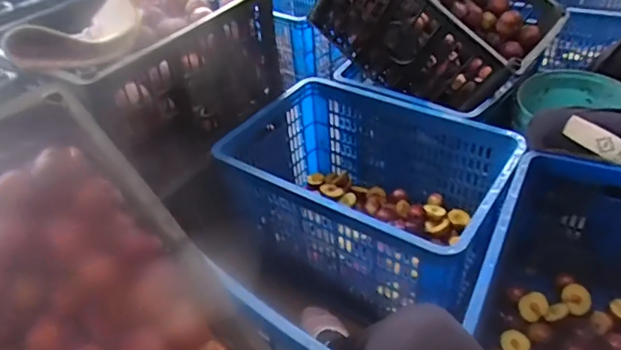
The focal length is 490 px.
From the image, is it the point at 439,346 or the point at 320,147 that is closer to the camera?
the point at 439,346

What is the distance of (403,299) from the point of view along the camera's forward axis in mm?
912

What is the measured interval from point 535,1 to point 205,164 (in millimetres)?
862

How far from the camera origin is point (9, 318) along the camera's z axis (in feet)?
1.837

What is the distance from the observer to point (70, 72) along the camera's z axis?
0.742m

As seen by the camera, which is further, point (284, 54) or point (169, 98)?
point (284, 54)

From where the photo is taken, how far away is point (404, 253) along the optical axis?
0.836m

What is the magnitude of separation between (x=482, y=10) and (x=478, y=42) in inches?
8.76

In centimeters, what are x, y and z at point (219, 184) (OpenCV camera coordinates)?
(-19.3, 2.0, 104.3)

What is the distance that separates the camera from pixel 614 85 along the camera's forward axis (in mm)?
1145

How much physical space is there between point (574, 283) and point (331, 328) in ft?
1.642

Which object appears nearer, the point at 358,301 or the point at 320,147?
the point at 358,301

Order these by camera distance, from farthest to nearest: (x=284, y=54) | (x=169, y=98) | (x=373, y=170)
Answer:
1. (x=284, y=54)
2. (x=373, y=170)
3. (x=169, y=98)

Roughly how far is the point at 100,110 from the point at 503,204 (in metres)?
0.676

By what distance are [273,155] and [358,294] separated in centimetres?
39.9

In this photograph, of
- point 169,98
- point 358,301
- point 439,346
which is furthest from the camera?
point 358,301

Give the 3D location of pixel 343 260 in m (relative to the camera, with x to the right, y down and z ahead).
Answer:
(0.065, 0.167, 0.957)

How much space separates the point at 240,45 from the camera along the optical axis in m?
1.004

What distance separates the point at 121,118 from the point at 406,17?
63.3 centimetres

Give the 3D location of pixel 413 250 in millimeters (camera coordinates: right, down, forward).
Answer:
(171, 125, 818)

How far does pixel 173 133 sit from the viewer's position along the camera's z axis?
0.928 metres

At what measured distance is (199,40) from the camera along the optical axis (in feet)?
2.974

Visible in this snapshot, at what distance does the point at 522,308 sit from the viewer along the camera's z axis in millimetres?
994
